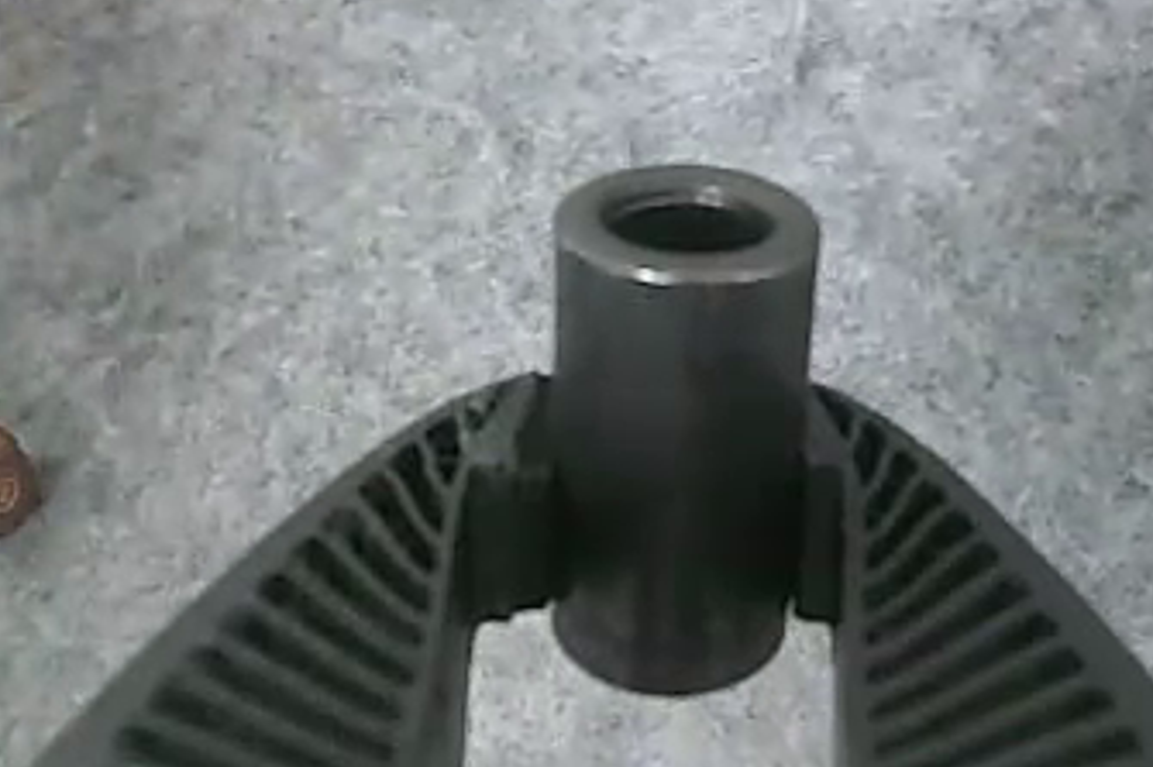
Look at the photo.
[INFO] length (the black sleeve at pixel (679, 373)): 4.3 centimetres
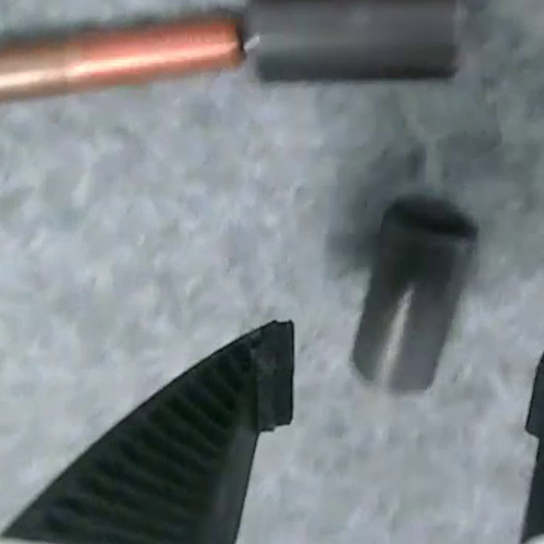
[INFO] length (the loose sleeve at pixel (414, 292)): 3.9 centimetres
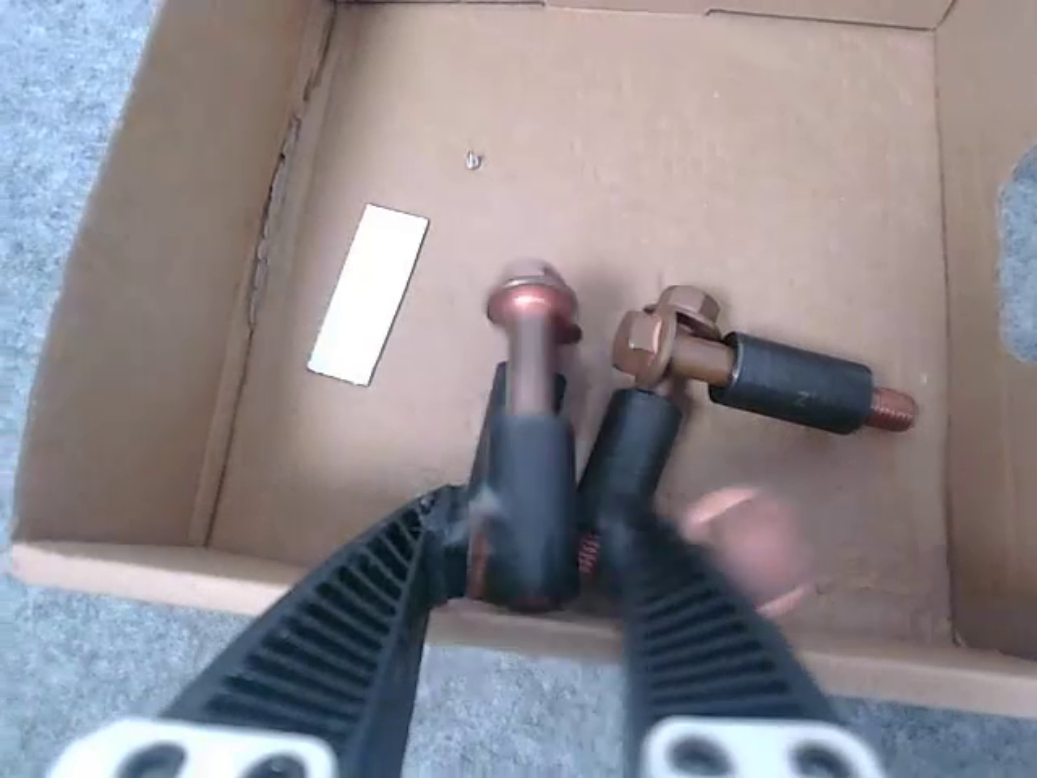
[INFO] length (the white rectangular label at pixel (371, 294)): 5.0 centimetres
